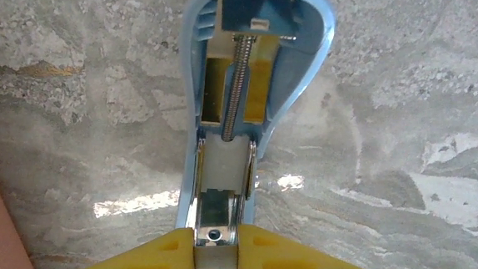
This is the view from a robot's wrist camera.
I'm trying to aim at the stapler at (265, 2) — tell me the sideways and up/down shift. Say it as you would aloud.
One centimetre to the right, six centimetres up
